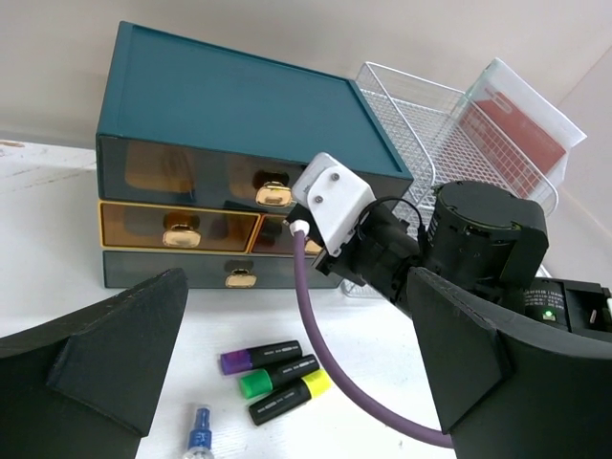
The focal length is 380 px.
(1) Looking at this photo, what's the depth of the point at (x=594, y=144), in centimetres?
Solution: 77.6 centimetres
